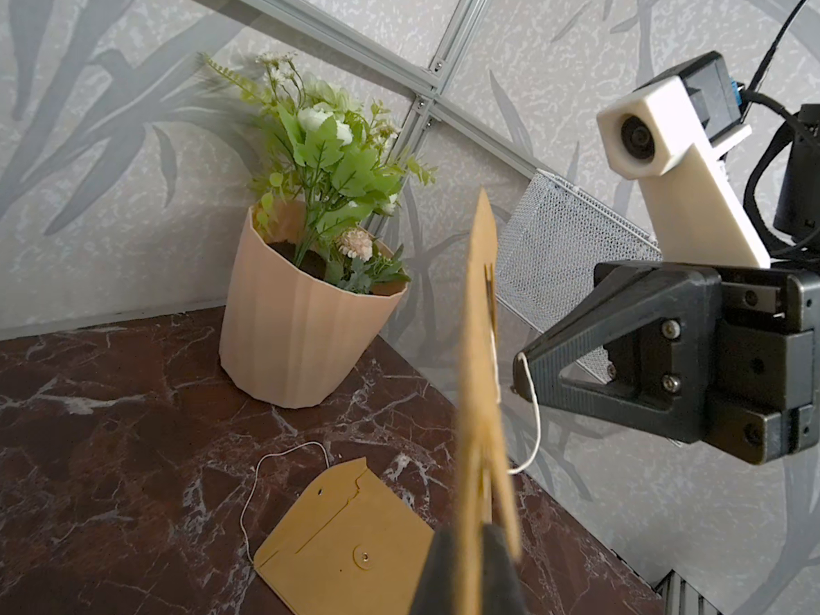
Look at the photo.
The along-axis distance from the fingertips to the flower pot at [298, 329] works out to 0.367 meters.
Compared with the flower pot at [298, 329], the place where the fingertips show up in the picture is lower.
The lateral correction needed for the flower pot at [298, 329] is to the left.
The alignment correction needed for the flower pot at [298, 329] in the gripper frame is 0.183 meters left and 0.179 meters down.
